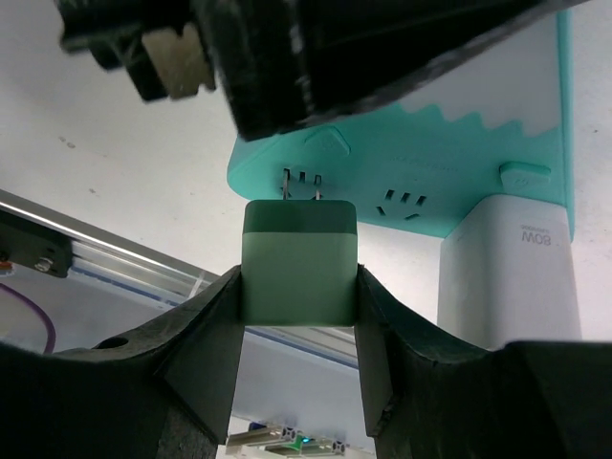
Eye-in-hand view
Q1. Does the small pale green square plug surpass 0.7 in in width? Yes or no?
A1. yes

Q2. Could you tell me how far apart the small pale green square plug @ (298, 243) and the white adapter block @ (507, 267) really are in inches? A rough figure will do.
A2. ~3 in

